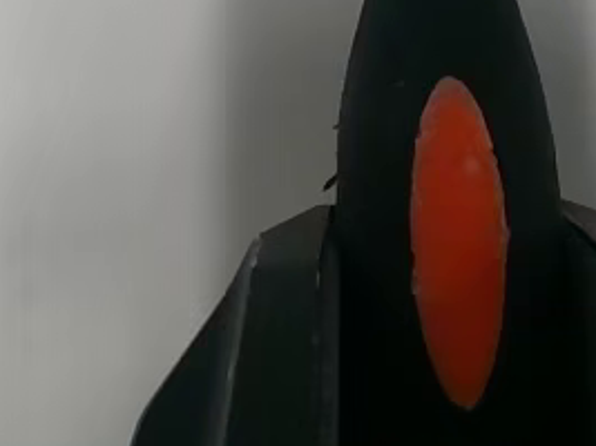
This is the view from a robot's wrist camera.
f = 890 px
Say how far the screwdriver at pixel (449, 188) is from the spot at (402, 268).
8 mm

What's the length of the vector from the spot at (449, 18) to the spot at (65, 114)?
50 mm

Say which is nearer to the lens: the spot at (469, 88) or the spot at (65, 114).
The spot at (469, 88)

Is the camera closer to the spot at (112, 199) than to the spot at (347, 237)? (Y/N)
N

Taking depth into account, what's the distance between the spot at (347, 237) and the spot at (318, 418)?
23 mm

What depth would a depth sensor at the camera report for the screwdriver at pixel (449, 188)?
79 mm

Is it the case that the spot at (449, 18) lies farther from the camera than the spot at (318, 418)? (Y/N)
Y

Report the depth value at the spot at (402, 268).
78 mm

